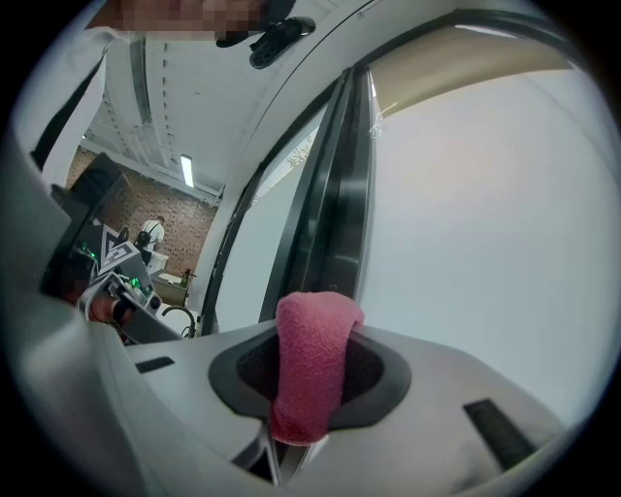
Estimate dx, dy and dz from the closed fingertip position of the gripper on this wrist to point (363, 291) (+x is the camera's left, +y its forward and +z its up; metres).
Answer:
(-0.082, 0.094, -0.016)

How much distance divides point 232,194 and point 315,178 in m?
2.74

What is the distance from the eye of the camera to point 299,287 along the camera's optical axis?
0.23 meters

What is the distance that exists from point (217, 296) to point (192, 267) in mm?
2236

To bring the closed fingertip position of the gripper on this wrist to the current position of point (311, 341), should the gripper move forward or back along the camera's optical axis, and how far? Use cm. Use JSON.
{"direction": "back", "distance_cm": 3.8}

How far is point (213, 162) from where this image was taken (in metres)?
2.17

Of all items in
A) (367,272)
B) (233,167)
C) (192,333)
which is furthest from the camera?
(233,167)

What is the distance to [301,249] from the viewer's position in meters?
0.26

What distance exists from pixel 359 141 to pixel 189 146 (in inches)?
120.44

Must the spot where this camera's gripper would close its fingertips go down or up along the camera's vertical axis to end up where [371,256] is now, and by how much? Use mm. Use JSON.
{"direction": "up", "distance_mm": 34}

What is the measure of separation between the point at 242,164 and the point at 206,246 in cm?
144.7

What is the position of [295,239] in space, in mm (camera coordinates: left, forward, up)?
(30, 276, 9)

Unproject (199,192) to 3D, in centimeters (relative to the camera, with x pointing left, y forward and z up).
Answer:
(264.7, 288.6, 122.0)

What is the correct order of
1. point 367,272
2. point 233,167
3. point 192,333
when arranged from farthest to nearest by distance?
point 233,167 → point 192,333 → point 367,272

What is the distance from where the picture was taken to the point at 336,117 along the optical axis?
379mm

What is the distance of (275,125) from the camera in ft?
4.36

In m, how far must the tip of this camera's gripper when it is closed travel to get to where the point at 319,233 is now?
0.17

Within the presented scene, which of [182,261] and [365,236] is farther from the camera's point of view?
[182,261]

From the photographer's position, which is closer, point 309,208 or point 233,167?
point 309,208

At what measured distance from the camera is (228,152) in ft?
6.27

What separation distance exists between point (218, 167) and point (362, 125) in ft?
9.56

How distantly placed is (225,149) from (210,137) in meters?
0.31

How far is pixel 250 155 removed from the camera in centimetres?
181.6

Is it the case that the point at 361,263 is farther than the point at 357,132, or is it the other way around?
the point at 357,132

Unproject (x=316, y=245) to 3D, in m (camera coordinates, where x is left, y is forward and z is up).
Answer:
(-0.010, 0.253, -0.002)

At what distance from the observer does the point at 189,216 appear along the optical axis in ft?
9.41

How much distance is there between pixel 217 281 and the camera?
4.823ft
